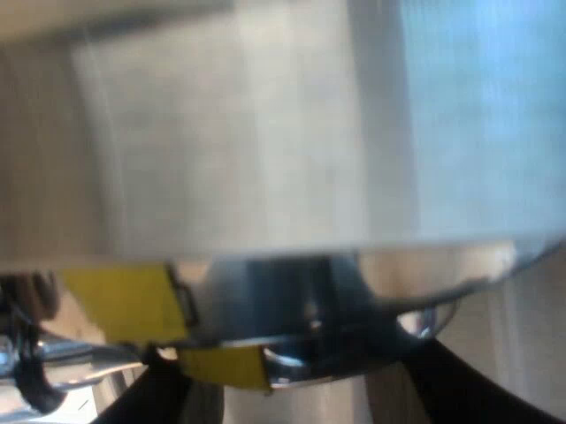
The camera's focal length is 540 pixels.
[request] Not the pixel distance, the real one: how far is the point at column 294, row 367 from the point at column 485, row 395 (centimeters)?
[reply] 2.1 centimeters
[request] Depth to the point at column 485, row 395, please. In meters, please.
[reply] 0.059 meters
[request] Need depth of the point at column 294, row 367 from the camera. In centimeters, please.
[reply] 6.4 centimeters
